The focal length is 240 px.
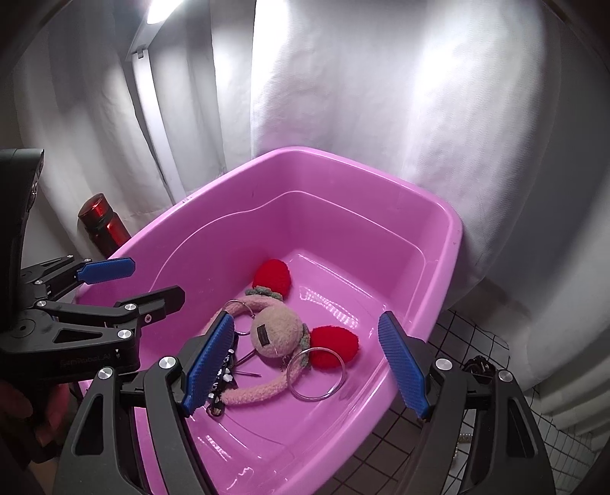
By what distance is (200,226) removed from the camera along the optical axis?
0.834 feet

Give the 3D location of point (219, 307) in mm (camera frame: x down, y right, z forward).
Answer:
(72, -131, 334)

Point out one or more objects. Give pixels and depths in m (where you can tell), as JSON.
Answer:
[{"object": "tub", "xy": [343, 164], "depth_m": 0.270}, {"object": "larger metal ring", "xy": [315, 375]}, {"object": "headband", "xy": [276, 331], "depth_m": 0.265}, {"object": "bottle", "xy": [103, 225]}, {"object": "ribbon", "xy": [223, 375]}]

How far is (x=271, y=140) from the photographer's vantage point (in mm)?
285

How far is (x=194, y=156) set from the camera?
0.41 metres

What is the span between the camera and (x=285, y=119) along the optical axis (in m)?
0.26

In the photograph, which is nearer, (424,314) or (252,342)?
(424,314)

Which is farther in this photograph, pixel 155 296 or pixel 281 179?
pixel 281 179

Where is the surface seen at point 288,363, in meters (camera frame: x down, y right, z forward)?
(0.135, -0.022, 0.283)

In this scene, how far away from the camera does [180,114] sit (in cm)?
33.1

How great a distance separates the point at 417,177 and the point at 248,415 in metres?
0.36

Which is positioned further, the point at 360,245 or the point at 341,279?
the point at 341,279

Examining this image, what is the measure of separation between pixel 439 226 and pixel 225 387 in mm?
321

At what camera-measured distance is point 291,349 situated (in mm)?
271

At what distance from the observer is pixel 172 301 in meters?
0.14

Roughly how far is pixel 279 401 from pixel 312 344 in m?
0.09

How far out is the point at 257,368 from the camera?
0.959 feet

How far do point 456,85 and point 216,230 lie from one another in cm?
30.6
